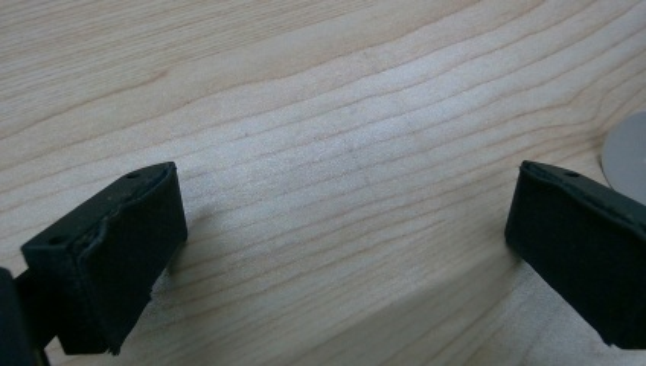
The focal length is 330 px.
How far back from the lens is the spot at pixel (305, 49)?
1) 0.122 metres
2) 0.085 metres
1)
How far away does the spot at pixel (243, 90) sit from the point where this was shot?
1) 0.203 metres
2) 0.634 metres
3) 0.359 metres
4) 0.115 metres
4)
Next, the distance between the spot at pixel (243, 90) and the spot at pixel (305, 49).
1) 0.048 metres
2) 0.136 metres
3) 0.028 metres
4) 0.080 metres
3)
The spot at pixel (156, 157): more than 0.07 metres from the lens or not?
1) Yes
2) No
1)
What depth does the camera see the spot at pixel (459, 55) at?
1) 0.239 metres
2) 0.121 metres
2)
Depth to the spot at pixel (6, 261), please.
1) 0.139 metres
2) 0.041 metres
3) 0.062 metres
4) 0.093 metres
4)
